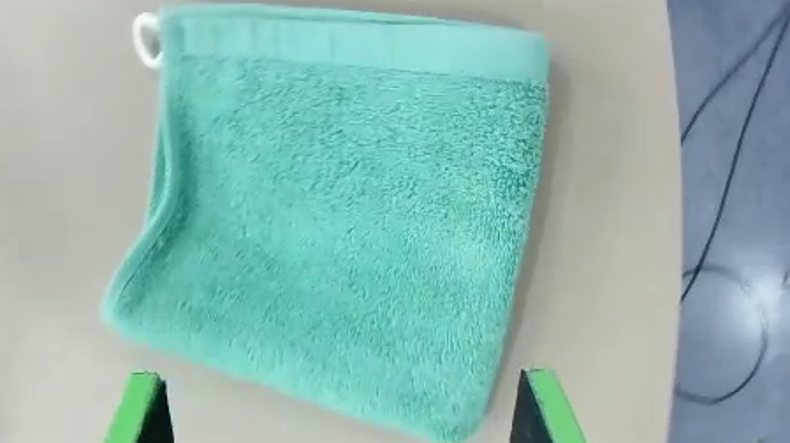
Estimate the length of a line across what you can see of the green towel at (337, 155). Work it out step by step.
Actual span ≈ 16.3 cm
Edge pixels: (290, 392), (366, 15)
Span in pixels = √((366 - 290)² + (392 - 15)²) = 385 px
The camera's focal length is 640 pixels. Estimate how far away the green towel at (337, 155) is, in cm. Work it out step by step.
Distance = focal length · actual span / span in pixels = 640 · 16.3 / 385 = 27.1 cm
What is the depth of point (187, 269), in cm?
28.6
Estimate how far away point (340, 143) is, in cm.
26.6
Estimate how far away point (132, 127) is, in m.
0.33
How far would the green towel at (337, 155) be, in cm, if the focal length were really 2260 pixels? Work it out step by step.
Distance = focal length · actual span / span in pixels = 2260 · 16.3 / 385 = 95.7 cm
